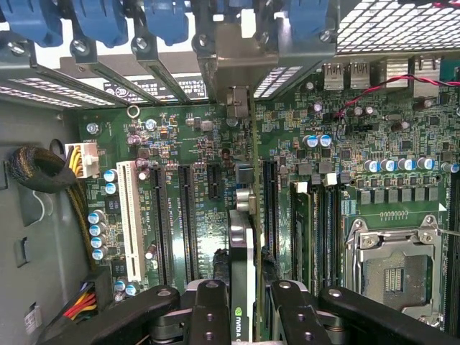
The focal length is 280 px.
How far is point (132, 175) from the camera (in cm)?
19.6
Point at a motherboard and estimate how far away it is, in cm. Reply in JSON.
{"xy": [353, 190], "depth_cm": 21.2}
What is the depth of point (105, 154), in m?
0.204
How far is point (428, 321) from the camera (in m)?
0.223
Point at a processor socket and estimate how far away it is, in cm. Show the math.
Location: (392, 265)
Endpoints: (345, 270), (440, 270)
Span in pixels = 440 − 345 = 95 px
True span ≈ 7.7 cm
Depth = focal length × true span ÷ span in pixels = 280 × 7.7 ÷ 95 = 22.7 cm
